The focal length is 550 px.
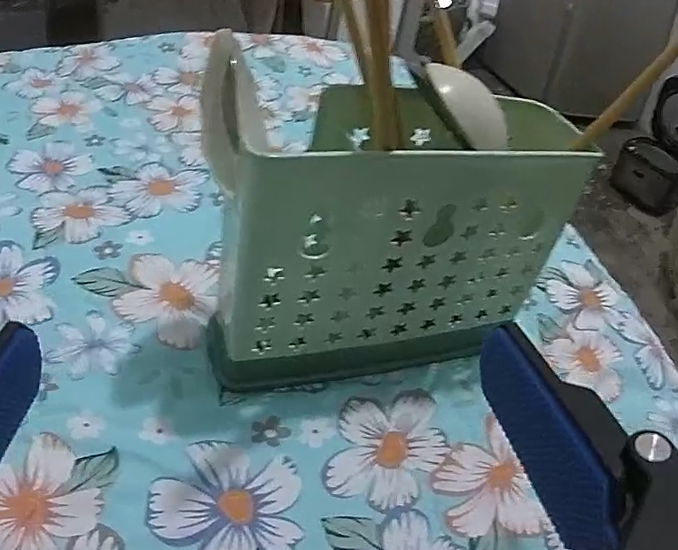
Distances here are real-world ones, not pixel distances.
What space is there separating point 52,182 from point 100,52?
0.766 ft

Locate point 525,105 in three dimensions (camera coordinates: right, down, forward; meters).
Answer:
(0.106, -0.089, 0.281)

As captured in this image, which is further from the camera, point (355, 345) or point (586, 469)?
point (355, 345)

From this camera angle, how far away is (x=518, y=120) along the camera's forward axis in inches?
11.18

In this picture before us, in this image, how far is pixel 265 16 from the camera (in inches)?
53.95

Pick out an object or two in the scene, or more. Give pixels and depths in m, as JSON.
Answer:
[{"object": "green holder", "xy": [396, 241], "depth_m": 0.242}, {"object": "white spoon", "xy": [471, 108], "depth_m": 0.223}, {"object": "desk", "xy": [95, 472], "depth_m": 0.216}]

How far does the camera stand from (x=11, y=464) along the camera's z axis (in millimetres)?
206

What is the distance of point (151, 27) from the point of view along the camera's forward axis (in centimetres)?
114.2

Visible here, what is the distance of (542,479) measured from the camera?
0.092 metres

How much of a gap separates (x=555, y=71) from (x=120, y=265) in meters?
1.946

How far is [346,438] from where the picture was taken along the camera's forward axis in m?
0.265

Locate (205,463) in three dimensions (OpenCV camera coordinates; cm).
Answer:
(-5.8, 8.8, 23.6)

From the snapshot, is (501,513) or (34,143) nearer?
(501,513)

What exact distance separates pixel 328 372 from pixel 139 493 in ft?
0.388

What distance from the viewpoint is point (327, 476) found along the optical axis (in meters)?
0.247

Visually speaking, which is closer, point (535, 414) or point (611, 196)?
point (535, 414)

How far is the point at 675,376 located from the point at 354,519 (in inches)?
10.27

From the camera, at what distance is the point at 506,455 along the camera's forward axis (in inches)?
10.80
